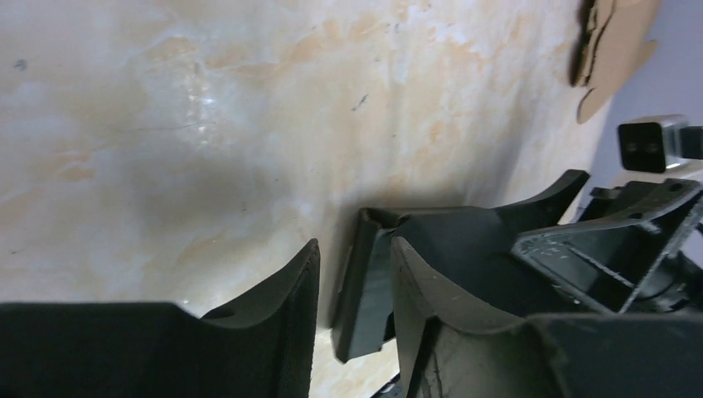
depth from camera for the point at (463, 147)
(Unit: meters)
0.261

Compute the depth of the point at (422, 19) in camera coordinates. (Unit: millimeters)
185

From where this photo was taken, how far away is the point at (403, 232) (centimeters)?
19.0

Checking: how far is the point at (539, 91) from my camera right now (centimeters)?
33.5

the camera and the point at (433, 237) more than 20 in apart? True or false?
False.

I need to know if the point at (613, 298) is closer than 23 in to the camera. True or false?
True.

